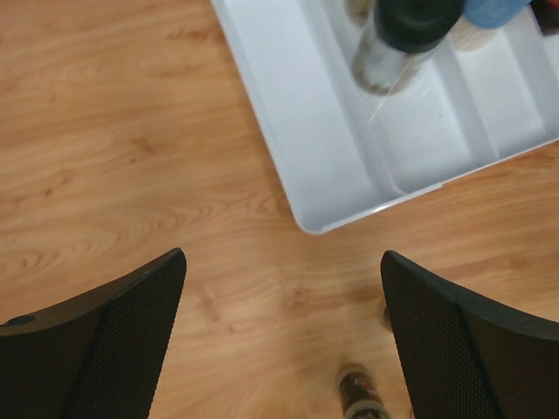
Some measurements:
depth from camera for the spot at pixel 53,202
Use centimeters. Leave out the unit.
35.7
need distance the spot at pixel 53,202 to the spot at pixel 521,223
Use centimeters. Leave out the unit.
48.8
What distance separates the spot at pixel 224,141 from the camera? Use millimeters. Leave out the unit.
355
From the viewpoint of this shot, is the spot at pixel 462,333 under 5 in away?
Yes
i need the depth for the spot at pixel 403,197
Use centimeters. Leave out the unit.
30.5
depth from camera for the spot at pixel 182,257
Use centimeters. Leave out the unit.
14.7
